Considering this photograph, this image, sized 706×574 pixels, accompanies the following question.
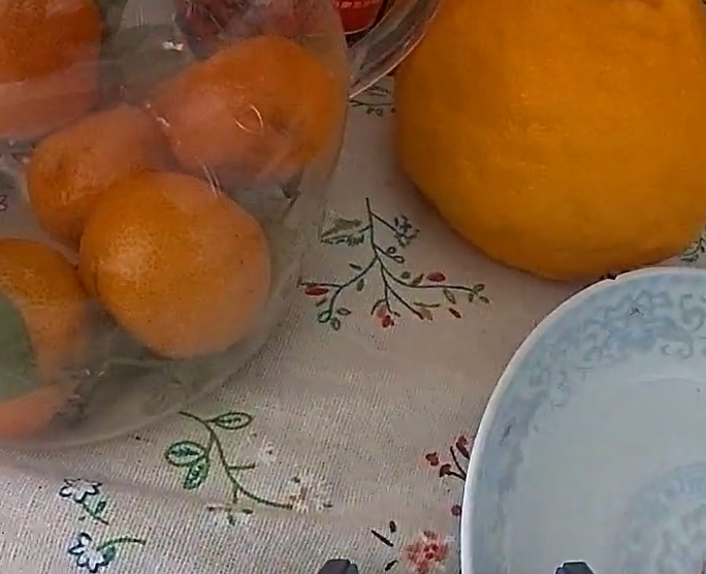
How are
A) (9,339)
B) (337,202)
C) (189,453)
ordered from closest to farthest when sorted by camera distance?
(9,339), (189,453), (337,202)

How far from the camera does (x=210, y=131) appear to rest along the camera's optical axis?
0.149 m

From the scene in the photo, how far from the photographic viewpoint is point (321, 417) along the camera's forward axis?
0.178 metres

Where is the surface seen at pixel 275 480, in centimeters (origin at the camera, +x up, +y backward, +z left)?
(-4.2, -16.6, 1.8)

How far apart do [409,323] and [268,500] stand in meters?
0.062

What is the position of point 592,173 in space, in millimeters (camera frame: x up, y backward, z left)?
(28, -178, -57)

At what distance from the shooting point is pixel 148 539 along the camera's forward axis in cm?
14.9

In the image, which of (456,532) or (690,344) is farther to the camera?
(690,344)

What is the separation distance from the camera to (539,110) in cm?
17.6

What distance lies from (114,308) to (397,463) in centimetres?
7.5

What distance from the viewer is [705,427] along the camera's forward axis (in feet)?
0.660

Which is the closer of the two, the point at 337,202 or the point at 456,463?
the point at 456,463

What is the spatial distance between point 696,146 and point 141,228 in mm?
132

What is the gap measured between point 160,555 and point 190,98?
0.091 meters

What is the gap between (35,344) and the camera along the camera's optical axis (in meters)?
0.140

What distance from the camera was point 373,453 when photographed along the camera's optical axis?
0.578 ft

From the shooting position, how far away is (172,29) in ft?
0.433
